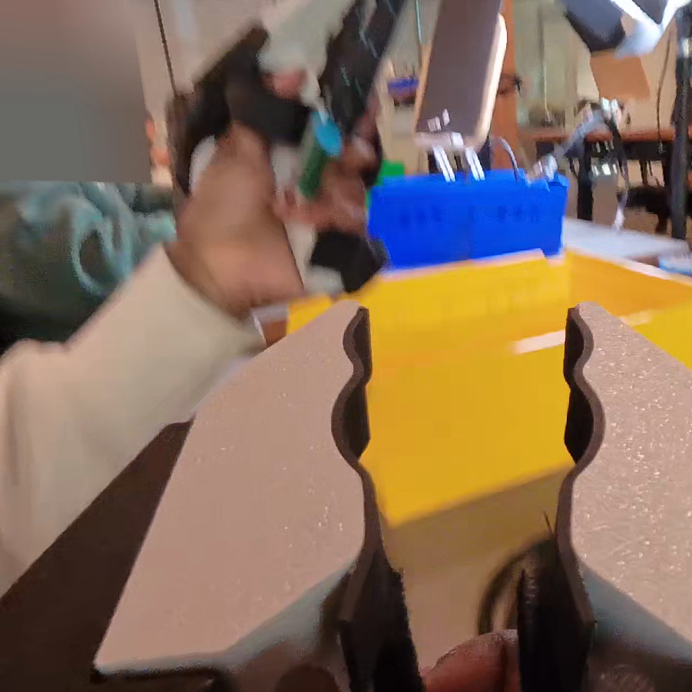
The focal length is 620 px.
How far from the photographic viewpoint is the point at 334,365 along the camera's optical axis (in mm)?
107

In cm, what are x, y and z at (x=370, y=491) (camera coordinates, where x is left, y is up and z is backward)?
(-0.4, -1.9, -8.2)

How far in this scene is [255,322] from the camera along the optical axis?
0.35 meters

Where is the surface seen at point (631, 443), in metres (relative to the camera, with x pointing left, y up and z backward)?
(-0.042, -0.014, -0.083)

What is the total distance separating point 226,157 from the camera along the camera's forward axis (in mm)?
316

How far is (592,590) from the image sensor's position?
0.07 meters

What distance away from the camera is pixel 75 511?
342mm

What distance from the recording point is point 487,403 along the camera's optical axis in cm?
35.7

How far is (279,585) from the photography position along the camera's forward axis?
0.236 ft

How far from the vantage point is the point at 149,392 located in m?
0.35

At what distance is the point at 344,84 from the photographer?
0.909ft
